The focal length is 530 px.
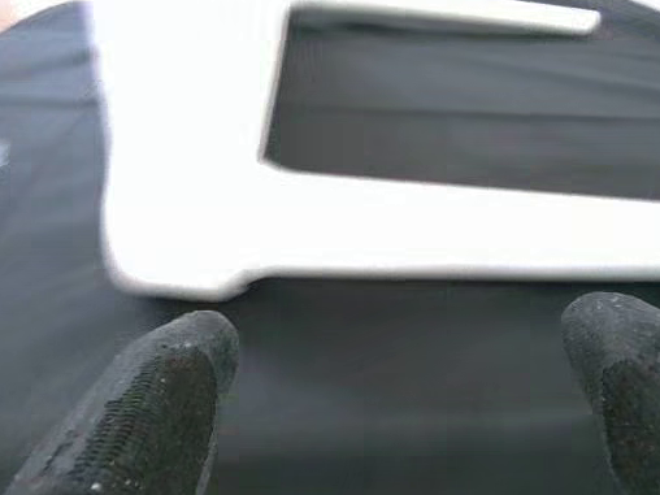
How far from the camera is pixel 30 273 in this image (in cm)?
27.3

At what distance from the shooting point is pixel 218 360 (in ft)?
0.29

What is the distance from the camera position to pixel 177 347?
0.270 feet

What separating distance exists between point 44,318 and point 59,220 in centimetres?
7.8

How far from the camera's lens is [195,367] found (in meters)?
0.08

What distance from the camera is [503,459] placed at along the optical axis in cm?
20.4

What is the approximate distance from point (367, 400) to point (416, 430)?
2.4cm

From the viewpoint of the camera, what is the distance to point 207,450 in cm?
8.5

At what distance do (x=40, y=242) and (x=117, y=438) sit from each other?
261mm

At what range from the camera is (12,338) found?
241 mm

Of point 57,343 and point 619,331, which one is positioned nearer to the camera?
point 619,331

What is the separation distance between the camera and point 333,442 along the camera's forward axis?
0.21 m

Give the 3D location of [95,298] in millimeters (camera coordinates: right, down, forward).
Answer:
(-110, 24, 256)

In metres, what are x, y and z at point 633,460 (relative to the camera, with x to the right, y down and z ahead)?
(0.045, 0.032, 0.074)

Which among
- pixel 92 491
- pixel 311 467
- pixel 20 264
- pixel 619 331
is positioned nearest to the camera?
pixel 92 491

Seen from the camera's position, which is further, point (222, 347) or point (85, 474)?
point (222, 347)

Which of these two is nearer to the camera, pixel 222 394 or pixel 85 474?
pixel 85 474

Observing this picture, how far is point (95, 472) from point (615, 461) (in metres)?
0.07

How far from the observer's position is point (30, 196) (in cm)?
32.6

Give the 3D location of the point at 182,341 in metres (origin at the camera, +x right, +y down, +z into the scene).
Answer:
(-0.023, 0.015, 0.085)

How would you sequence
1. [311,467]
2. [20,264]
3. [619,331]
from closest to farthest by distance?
[619,331] → [311,467] → [20,264]

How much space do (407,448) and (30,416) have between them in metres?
0.15

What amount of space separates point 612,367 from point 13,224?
1.041 ft
